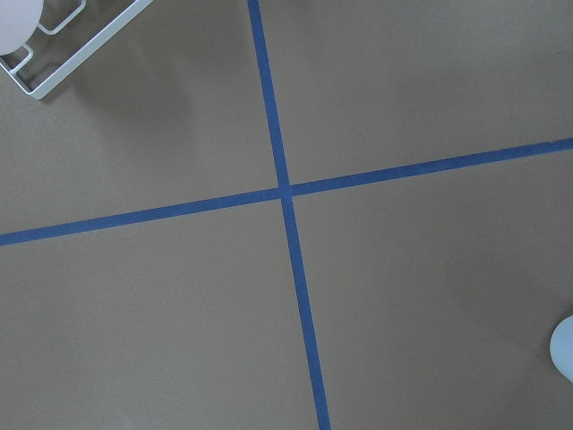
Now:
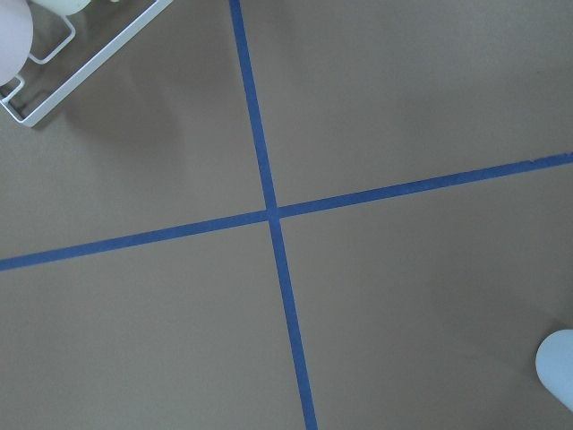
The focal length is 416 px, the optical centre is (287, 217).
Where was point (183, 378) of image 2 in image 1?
[191, 357]
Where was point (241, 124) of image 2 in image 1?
[254, 100]
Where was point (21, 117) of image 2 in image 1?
[29, 89]
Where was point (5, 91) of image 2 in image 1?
[13, 62]
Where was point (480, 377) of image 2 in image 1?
[493, 361]
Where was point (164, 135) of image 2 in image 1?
[175, 110]
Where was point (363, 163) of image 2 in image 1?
[379, 142]
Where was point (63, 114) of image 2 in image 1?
[71, 86]
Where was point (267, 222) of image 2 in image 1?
[279, 200]
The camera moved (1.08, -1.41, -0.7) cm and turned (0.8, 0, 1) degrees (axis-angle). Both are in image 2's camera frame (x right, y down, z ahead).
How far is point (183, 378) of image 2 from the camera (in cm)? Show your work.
In image 1: (191, 357)
Lens distortion: small
Corrected for the turn = (191, 357) rotated by (-0.8, 0, -1) degrees = (193, 365)
Parallax in y = 365 − 378 = -13 px
Pixels from centre = 365 − 217 = 148 px
Depth = (focal length × move down − pixels from centre × move ahead) ÷ parallax = (416 × (-1.41) − 148 × (-0.7)) ÷ (-13) = (-586.56 − (-103.6)) ÷ (-13) = -482.96 ÷ (-13) = 37.2 cm
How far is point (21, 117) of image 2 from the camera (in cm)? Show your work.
In image 1: (29, 89)
Lens distortion: small
Corrected for the turn = (29, 89) rotated by (-0.8, 0, -1) degrees = (28, 100)
Parallax in y = 100 − 117 = -17 px
Pixels from centre = 100 − 217 = -117 px
Depth = (focal length × move down − pixels from centre × move ahead) ÷ parallax = (416 × (-1.41) − (-117) × (-0.7)) ÷ (-17) = (-586.56 − 81.9) ÷ (-17) = -668.46 ÷ (-17) = 39.3 cm
